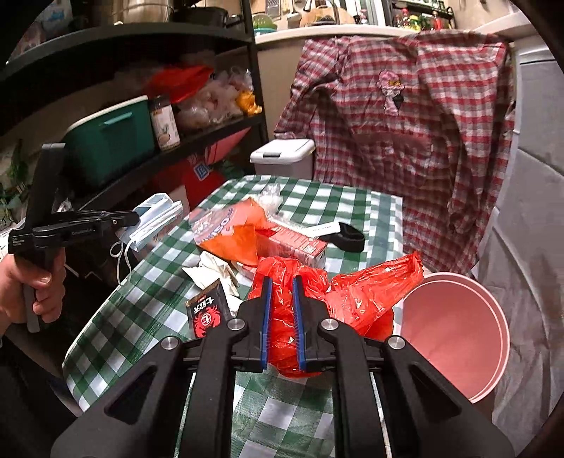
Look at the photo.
- am i right that the spot at pixel [225, 193] is further from camera than the spot at pixel [202, 197]
- no
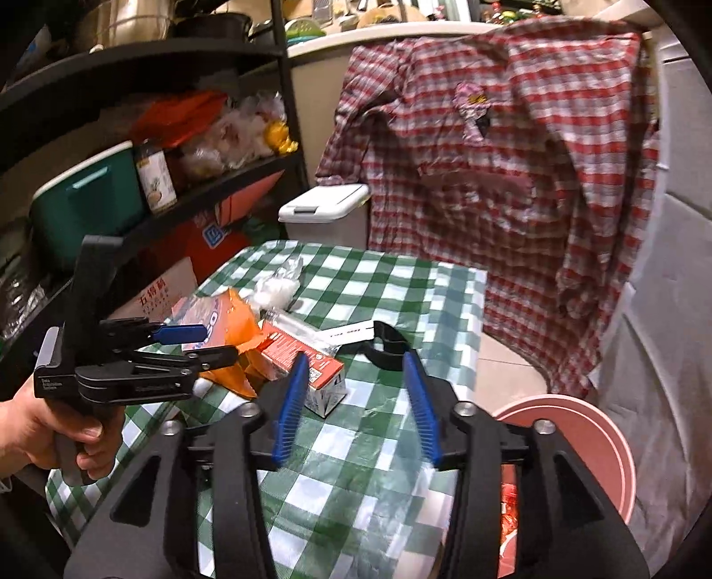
- am i right that the spot at pixel [162, 328] is further from camera than the spot at pixel [186, 126]
- no
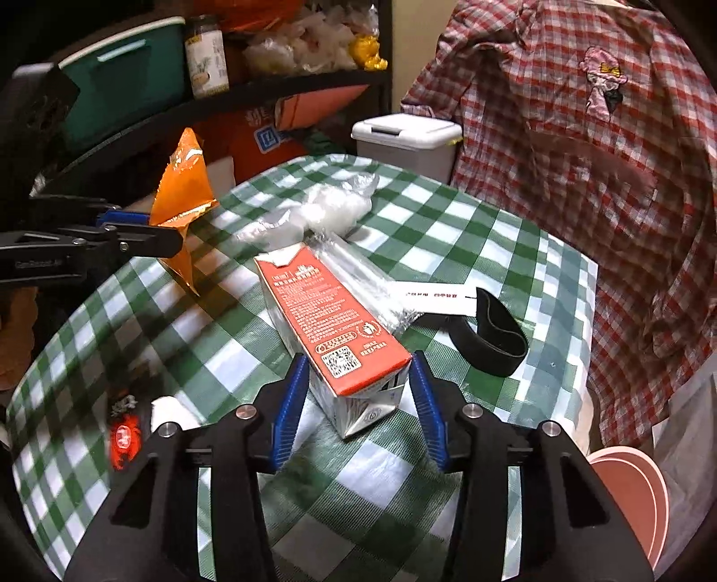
- am i right that the spot at pixel [349, 102] is further from camera than the spot at pixel [155, 266]
- yes
